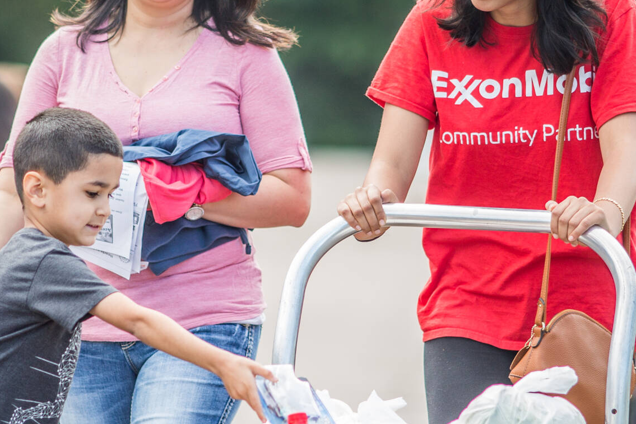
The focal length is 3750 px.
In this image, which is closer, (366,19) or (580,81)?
(580,81)

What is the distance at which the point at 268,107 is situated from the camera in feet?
28.6

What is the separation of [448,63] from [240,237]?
0.71 metres

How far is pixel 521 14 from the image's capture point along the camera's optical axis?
827 cm

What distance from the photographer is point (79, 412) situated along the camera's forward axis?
840 cm

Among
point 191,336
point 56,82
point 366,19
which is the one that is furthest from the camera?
point 366,19

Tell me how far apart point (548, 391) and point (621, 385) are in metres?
0.19

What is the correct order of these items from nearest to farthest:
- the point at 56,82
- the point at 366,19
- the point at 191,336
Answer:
the point at 191,336
the point at 56,82
the point at 366,19

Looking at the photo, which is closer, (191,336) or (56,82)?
(191,336)

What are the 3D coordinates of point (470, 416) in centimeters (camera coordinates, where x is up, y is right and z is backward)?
(-40, 30, -731)

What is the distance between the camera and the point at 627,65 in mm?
8081

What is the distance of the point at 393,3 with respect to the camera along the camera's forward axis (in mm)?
74977

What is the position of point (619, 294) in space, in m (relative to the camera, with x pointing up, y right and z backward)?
(-0.16, 0.60, -7.49)

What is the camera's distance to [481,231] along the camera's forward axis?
8230 millimetres

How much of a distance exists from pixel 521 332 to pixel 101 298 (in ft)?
3.43

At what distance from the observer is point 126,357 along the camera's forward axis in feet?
27.6

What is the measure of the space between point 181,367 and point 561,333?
36.0 inches

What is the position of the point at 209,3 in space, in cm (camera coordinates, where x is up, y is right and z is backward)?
(50, -26, -895)

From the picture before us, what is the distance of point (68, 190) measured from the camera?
308 inches

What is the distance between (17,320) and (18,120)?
1.07 meters

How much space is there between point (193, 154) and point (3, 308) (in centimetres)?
72

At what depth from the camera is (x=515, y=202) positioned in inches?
326

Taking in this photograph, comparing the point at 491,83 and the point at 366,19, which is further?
the point at 366,19
